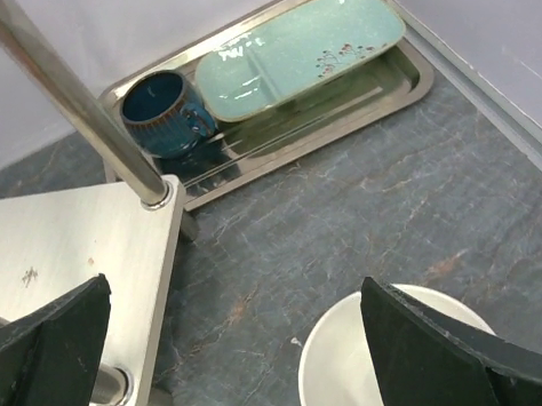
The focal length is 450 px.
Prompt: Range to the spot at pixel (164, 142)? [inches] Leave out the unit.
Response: 18.0

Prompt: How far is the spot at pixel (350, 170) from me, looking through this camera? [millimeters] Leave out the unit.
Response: 417

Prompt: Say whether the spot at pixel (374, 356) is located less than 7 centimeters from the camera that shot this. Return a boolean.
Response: False

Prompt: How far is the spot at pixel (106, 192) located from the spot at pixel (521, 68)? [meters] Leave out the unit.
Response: 0.375

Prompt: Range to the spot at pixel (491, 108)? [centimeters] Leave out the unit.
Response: 41.7

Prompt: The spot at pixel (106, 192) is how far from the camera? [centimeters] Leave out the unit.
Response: 39.4

